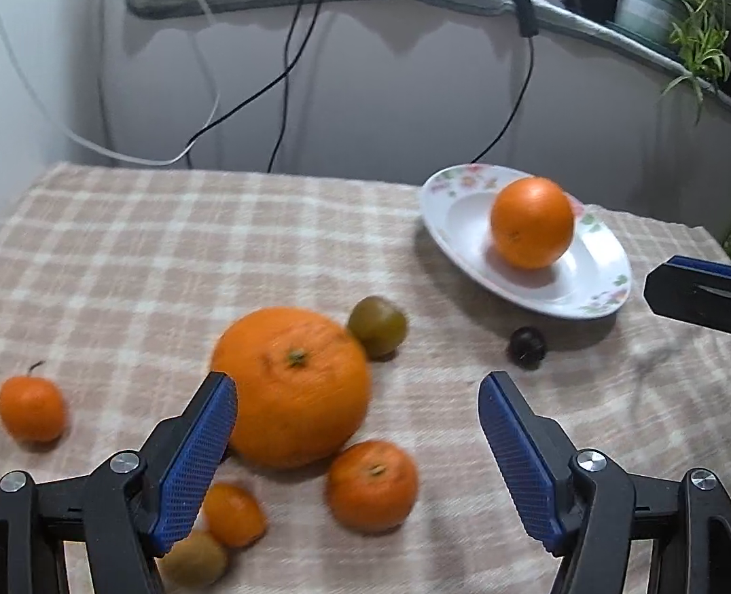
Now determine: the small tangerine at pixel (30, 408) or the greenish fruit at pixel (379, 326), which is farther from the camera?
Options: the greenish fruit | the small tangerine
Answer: the greenish fruit
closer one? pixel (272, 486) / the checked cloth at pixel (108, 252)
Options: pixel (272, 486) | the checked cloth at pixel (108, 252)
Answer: pixel (272, 486)
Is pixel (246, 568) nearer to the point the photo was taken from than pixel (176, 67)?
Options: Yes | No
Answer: Yes
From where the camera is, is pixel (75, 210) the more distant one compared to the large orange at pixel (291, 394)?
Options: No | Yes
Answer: Yes
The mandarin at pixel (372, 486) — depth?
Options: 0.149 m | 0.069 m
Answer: 0.149 m
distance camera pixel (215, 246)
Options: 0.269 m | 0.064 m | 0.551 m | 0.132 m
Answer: 0.269 m
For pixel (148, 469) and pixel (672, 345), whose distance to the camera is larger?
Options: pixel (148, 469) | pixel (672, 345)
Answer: pixel (672, 345)
